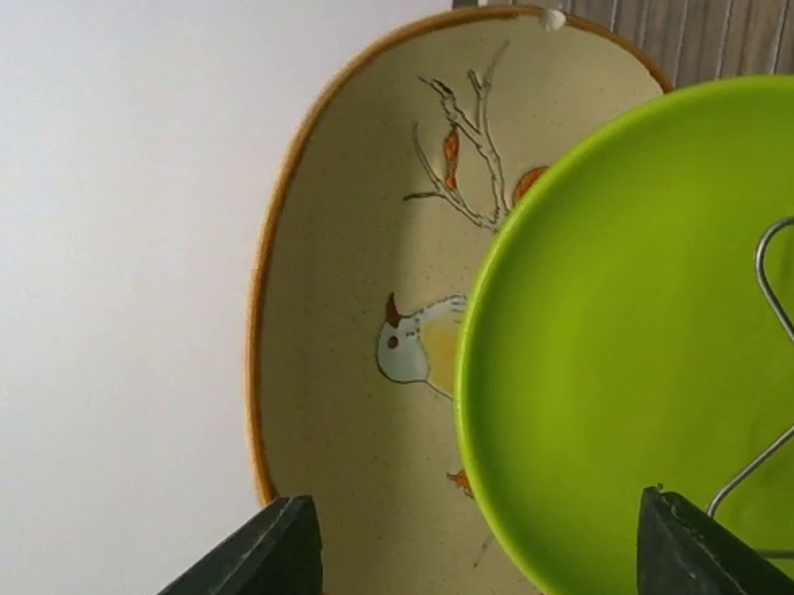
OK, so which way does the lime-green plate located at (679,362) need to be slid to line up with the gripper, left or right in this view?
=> left
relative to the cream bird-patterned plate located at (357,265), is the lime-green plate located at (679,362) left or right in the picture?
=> right
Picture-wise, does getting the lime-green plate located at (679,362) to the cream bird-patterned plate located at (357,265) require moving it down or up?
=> up
